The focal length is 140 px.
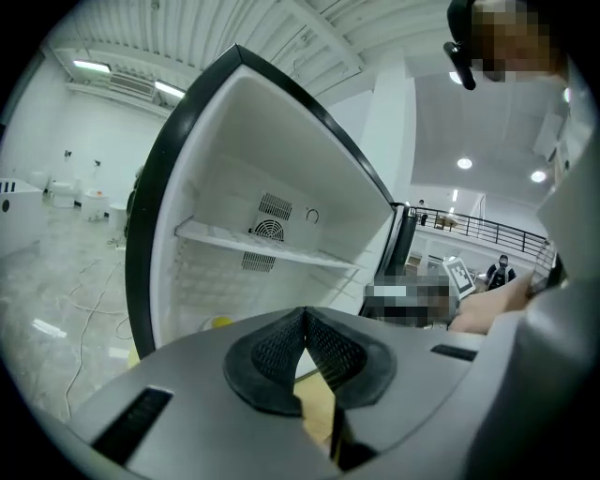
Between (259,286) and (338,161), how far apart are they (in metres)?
0.357

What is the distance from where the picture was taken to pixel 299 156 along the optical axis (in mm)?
206

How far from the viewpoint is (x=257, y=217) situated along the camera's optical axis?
33.0 centimetres

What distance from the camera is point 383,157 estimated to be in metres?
0.498

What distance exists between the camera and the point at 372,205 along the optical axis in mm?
301

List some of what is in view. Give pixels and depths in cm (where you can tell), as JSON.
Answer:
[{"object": "white shelf", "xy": [262, 246]}, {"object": "round fan grille", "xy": [270, 228], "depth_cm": 35.4}]

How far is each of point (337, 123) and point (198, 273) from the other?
1.234ft

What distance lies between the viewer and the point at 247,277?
0.353 metres

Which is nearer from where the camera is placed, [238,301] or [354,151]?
[354,151]

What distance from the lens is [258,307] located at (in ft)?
1.276

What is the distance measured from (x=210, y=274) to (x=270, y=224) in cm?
18.8

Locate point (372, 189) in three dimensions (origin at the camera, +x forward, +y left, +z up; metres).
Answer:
(0.234, -0.129, 0.090)

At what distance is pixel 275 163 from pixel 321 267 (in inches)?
12.30

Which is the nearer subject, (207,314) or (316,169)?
(316,169)

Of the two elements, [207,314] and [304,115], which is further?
[207,314]

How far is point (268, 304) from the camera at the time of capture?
40.7 centimetres

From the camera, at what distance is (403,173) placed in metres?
0.505

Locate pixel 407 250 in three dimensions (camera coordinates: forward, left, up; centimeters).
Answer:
(28.9, -25.0, -2.8)
